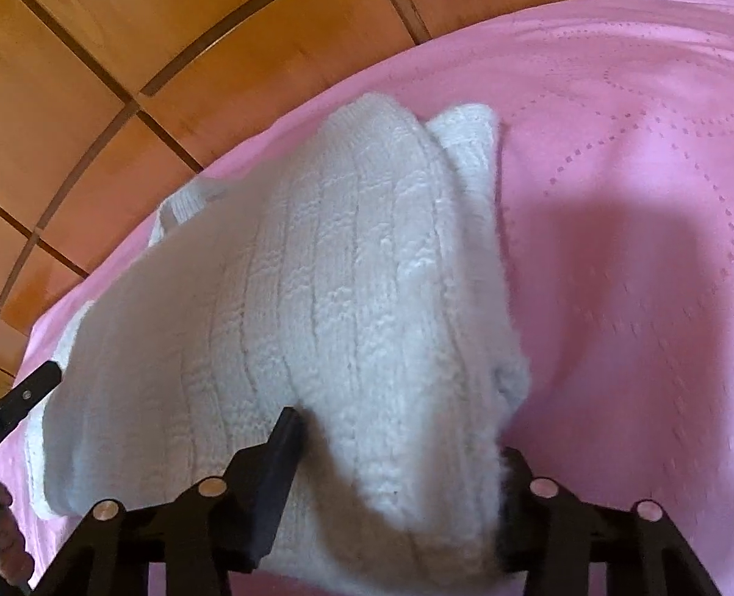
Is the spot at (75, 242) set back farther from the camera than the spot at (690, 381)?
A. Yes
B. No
A
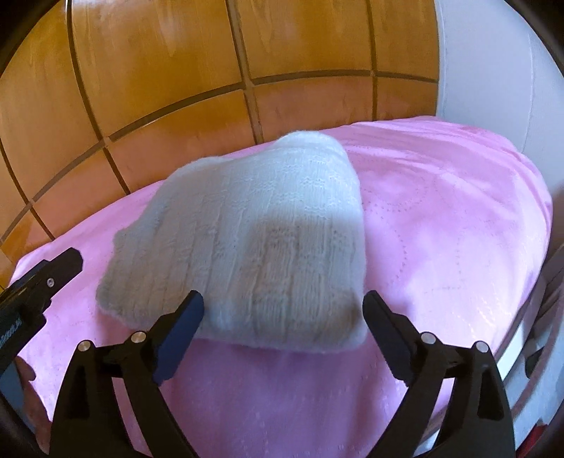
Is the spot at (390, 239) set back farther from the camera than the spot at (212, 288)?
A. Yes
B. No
A
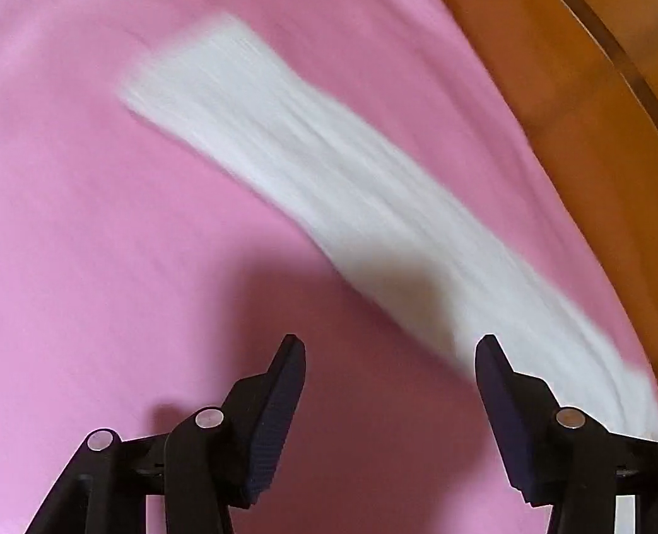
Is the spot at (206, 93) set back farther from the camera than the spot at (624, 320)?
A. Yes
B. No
B
